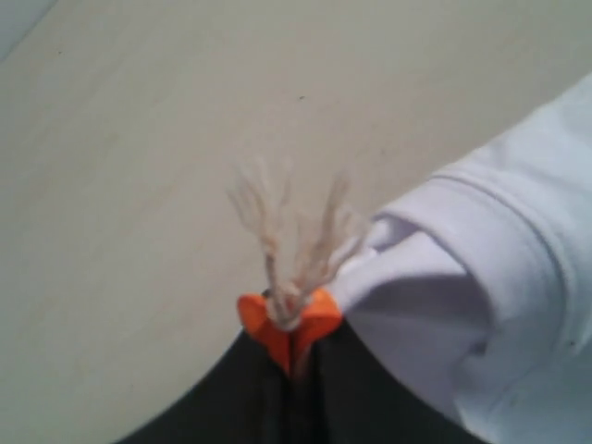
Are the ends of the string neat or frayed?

The ends of the string are frayed.

Guess how far the spot at (266, 117) is from the lens. (in cm) A rough figure will do. Use a full sentence.

The camera sees the spot at (266, 117) at a depth of 26 cm.

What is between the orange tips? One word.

String

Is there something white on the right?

Yes, there is.

What is the depth separation between the point at (288, 327) and the spot at (505, 15), the farther of the two, in cm? A rough figure will do. Use a full sentence.

From the camera, the spot at (505, 15) is more distant than the point at (288, 327) by 13 cm.

